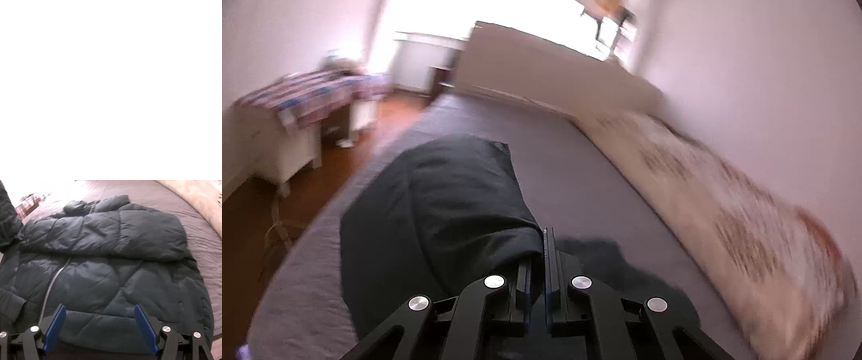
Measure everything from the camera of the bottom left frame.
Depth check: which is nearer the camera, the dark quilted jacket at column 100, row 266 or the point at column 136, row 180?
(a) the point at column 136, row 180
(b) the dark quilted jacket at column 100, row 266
(b)

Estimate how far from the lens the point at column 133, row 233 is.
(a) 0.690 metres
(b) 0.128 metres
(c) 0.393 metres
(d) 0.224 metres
(d)

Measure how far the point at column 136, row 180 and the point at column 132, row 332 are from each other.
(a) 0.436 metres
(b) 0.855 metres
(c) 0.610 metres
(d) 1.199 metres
(d)

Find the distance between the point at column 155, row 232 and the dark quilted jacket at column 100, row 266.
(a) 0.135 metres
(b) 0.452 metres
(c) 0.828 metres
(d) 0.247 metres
(a)

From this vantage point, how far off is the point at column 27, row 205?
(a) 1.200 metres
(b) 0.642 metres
(a)

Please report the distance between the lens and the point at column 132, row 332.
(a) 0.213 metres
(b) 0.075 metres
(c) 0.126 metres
(c)

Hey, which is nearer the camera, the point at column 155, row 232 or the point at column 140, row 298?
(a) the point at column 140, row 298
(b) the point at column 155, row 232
(a)

